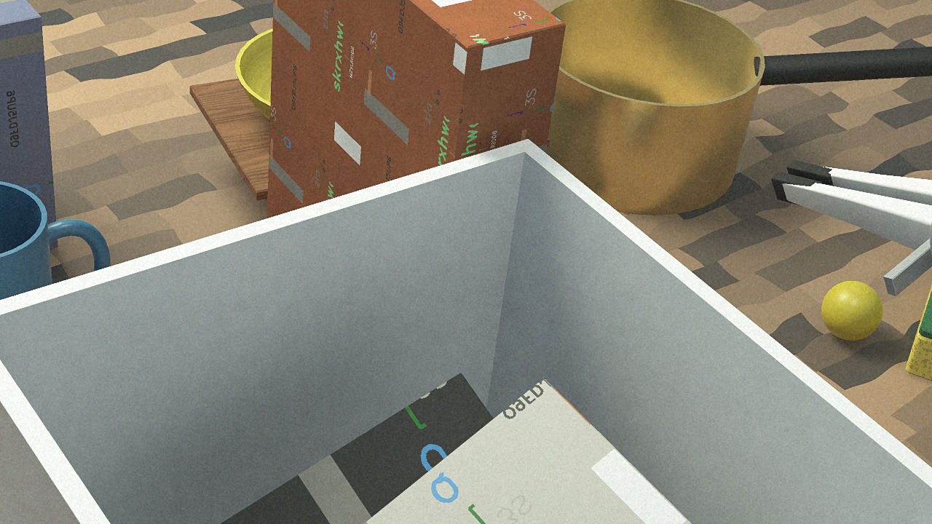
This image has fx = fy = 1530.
Depth comparison of the ball near <852, 310> and the pot near <675, 69>: the farther is the pot.
Between the spot at <769, 92> and the spot at <206, 397>, the one that comes first in depth is the spot at <206, 397>.
The real-world distance between the ball near <852, 310> and the spot at <243, 111> is approximately 43 cm.
The distance from the camera to the spot at <454, 222> is 77 cm.
The estimated depth of the spot at <175, 408> from the camera is 72 cm.
The pot near <675, 69> and the spot at <175, 408> sit about 63 cm from each other.
